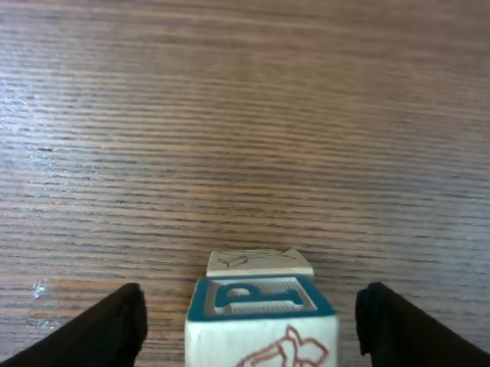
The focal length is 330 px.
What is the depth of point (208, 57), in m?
0.119
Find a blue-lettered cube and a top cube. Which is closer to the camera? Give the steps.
Blue-lettered cube: at (261, 319), depth: about 6.2 cm
Top cube: at (266, 261), depth: about 10.3 cm
Depths: 6.2 < 10.3
Closer to the camera: blue-lettered cube
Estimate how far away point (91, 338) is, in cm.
6.7
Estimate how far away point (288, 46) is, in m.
0.121
